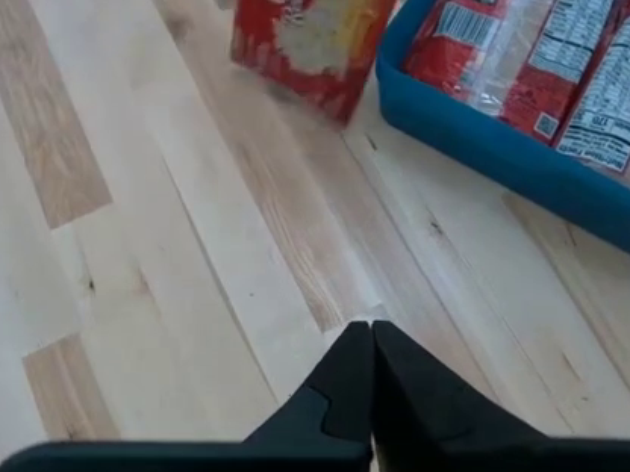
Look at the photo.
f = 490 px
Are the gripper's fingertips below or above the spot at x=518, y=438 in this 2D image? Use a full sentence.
The gripper's fingertips appear above the spot at x=518, y=438 in the 2D image.
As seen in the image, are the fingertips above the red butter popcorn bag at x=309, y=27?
No.
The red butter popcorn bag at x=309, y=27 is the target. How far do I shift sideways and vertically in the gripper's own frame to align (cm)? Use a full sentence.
To line the gripper up with the red butter popcorn bag at x=309, y=27 in its own frame, it should move 1.8 cm left and 8.7 cm up.
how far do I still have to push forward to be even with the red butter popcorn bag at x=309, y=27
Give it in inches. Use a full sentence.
The forward offset of the red butter popcorn bag at x=309, y=27 from the gripper's fingertips along the gripper's axis is 10.2 in.
